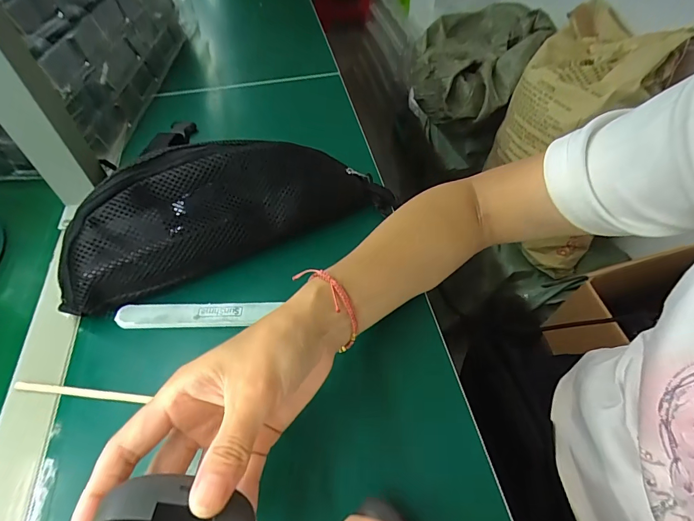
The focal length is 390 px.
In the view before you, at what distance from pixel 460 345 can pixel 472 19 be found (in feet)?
3.17

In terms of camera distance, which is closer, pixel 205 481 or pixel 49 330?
pixel 205 481

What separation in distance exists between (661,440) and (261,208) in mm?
350

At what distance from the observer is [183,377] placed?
0.21 m

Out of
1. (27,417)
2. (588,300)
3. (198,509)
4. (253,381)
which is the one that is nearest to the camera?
(198,509)

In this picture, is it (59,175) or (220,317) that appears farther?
(59,175)

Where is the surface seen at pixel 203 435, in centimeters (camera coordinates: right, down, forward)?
(-8.2, 9.9, 22.2)

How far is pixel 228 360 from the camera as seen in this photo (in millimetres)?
218

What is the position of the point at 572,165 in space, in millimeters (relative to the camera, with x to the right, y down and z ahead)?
(153, -64, 264)

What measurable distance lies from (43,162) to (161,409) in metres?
0.31

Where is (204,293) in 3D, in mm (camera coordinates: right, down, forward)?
(-132, 31, 361)

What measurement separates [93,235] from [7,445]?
15.8 centimetres

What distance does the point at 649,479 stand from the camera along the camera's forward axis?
0.28 meters

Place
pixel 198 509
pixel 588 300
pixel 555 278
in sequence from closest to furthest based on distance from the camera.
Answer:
pixel 198 509 → pixel 588 300 → pixel 555 278

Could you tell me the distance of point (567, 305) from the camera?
723 millimetres

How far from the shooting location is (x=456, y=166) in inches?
48.88

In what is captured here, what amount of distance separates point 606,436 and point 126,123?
62.7cm

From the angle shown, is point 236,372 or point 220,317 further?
point 220,317

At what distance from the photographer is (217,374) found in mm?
214

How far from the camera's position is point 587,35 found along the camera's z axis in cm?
90.4

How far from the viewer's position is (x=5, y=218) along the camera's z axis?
18.93 inches

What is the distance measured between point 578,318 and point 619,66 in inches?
20.38

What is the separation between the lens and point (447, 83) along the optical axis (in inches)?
41.15
